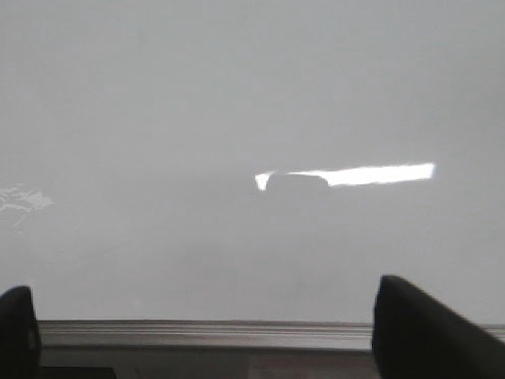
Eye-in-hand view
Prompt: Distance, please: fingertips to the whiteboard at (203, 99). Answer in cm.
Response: 24.5

